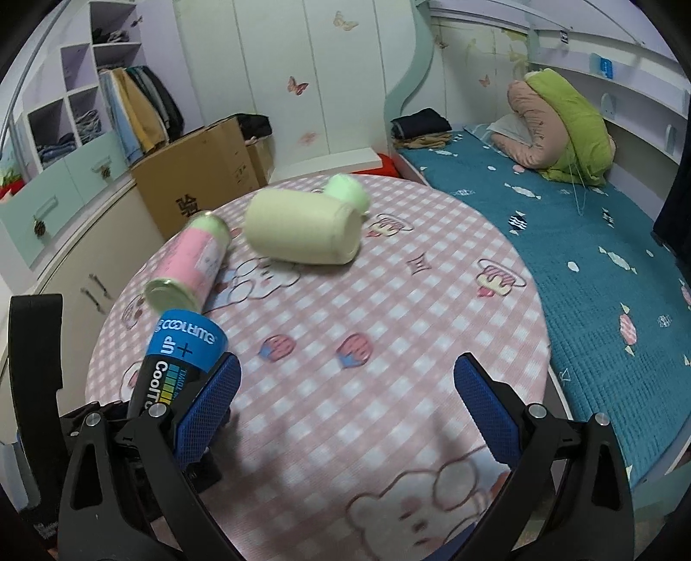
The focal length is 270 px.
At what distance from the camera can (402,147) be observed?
1.315 metres

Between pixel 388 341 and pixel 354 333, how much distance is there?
0.096 feet

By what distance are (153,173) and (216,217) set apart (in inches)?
34.45

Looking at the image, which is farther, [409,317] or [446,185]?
[446,185]

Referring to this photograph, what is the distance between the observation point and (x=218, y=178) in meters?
0.893

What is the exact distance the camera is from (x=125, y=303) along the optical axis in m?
0.303

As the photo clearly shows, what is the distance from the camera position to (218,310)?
258mm

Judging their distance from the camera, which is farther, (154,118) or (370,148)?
(370,148)

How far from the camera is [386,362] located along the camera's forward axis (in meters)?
0.188

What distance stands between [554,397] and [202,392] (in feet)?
1.952

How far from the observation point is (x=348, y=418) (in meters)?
0.162

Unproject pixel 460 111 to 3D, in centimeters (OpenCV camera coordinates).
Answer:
(75.0, -110.6, 136.4)

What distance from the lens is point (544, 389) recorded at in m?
0.141

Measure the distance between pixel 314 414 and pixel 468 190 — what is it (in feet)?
3.232

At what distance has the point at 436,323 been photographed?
20.4cm

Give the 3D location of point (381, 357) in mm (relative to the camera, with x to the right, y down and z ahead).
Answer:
(27, 57, 191)

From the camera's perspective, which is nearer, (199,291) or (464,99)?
(199,291)

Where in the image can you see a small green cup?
[348,194]

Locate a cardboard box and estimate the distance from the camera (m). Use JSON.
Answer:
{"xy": [194, 186], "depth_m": 0.891}

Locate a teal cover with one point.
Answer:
(583, 242)
